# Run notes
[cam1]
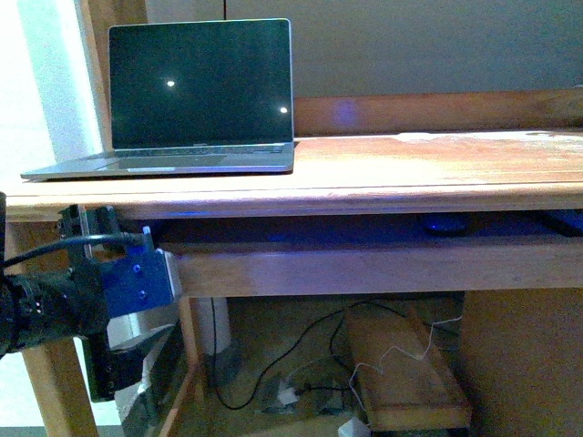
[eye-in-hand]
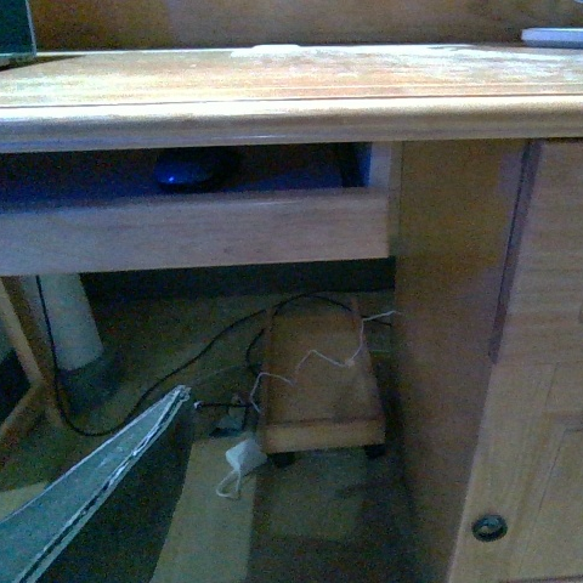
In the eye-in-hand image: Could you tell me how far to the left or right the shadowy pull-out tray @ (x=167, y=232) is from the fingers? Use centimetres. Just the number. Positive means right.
-13.3
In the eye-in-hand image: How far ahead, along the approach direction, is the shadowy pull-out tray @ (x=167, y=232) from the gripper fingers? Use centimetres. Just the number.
23.4
